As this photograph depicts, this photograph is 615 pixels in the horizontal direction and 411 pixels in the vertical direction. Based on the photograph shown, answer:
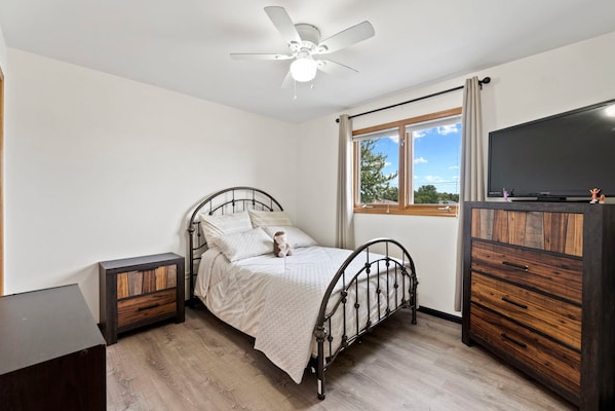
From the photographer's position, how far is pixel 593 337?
155cm

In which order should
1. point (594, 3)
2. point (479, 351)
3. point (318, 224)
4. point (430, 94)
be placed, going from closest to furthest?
point (594, 3) < point (479, 351) < point (430, 94) < point (318, 224)

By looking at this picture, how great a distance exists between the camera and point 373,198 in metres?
3.60

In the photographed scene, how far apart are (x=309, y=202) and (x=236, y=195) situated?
3.72 feet

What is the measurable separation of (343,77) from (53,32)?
2282 millimetres

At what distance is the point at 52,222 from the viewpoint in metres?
2.39

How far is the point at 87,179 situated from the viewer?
8.37 feet

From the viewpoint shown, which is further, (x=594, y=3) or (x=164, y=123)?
(x=164, y=123)

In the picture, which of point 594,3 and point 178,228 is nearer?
point 594,3

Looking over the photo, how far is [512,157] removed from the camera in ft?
7.41

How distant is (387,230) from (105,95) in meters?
3.33

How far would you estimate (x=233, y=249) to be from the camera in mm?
2855

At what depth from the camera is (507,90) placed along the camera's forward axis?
247 cm

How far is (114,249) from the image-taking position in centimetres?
271

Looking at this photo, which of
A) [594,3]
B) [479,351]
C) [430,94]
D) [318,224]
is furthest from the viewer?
[318,224]

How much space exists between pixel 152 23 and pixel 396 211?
2908mm

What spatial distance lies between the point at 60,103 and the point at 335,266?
2841 mm

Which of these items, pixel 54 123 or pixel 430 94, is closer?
pixel 54 123

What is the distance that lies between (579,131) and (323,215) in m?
2.79

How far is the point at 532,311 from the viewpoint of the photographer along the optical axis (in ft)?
6.21

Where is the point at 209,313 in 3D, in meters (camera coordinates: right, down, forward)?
(-1.09, 1.21, 3.09)

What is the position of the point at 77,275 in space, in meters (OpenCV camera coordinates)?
(-2.10, 0.64, 2.50)

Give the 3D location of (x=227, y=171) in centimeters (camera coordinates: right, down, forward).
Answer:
(-106, -46, 361)
